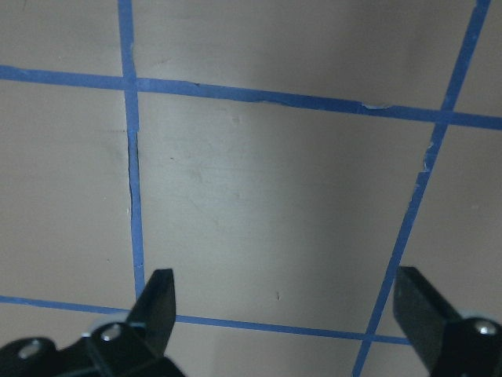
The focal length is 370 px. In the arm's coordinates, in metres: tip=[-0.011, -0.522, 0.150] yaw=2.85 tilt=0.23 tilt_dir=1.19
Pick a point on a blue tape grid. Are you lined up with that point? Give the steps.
Blue tape grid: pixel (443, 117)
Going straight down, the gripper lands at: (279, 155)
Error right in the picture ≈ 0.125 m
Error up in the picture ≈ 0.029 m
Picture right, in the arm's axes = (cos(yaw), sin(yaw)) = (cos(2.85), sin(2.85)) = (-0.958, 0.287)
Picture up, in the arm's axes = (-sin(yaw), cos(yaw)) = (-0.287, -0.958)
Move = error right * picture right + error up * picture up = 0.125 * (-0.958, 0.287) + 0.029 * (-0.287, -0.958) = (-0.128, 0.008) m
Target = tip + move = (-0.011, -0.522) + (-0.128, 0.008) = (-0.139, -0.514) m
Distance to move = sqrt((-0.128)^2 + 0.008^2) = 0.128 m
Lined up (within 0.02 m)? 0.128 >= 0.02, so no
